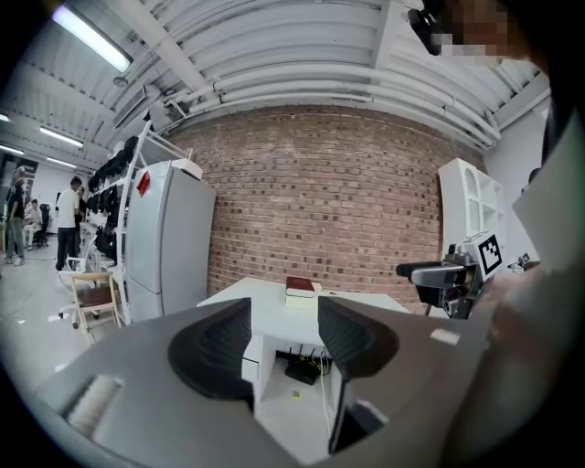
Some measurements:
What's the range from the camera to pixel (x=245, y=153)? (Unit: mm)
Approximately 1243 millimetres.
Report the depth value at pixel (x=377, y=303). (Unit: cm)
It's 80.1 centimetres away.
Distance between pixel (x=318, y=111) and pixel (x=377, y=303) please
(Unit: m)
approx 1.826 metres
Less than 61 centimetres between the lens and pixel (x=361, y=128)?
no
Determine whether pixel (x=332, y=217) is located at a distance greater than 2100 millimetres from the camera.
no
